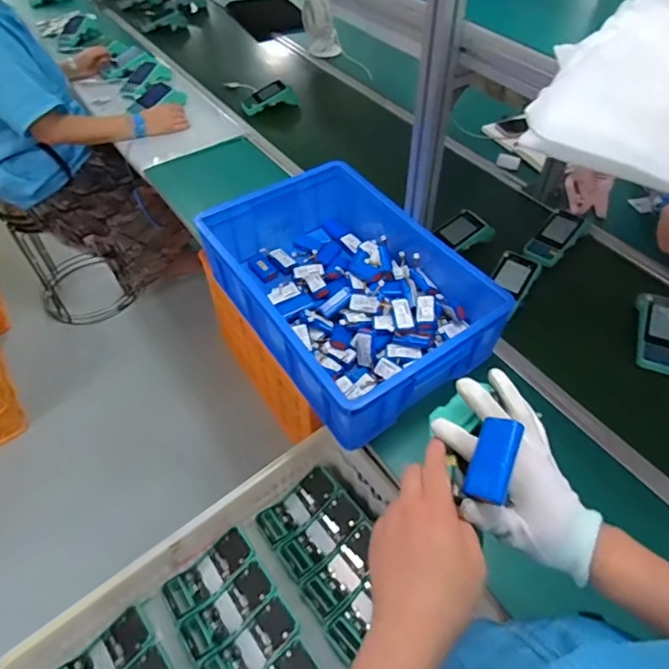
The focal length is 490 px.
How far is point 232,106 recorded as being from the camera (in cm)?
156.5

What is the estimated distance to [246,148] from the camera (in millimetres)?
1315

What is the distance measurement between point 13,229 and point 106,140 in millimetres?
527

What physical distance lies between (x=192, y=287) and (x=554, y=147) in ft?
6.002

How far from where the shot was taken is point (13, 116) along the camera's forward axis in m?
1.316

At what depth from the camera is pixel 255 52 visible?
200.9 cm

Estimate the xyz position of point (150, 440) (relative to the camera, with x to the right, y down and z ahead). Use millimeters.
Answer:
(-743, 423, 2077)

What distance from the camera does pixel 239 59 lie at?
2.136 m

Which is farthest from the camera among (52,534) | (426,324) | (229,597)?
(52,534)

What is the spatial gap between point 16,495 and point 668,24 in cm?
221.2

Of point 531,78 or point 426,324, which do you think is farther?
point 426,324

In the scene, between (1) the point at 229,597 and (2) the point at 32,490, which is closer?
(1) the point at 229,597

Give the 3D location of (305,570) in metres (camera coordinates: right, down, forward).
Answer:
(-0.053, 0.452, 0.996)

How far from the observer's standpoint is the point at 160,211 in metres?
1.634

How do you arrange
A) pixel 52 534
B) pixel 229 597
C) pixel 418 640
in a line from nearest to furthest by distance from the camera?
pixel 418 640 < pixel 229 597 < pixel 52 534

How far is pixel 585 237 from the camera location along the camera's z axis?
1118 millimetres

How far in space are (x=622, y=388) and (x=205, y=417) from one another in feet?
5.314

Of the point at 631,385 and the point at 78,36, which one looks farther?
the point at 78,36

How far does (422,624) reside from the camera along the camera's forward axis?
33.2 cm

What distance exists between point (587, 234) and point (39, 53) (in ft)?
5.000

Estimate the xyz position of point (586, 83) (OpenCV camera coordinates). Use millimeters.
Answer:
(250, -250, 459)

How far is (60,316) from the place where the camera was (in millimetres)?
1989

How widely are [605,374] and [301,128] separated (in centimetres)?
118.6
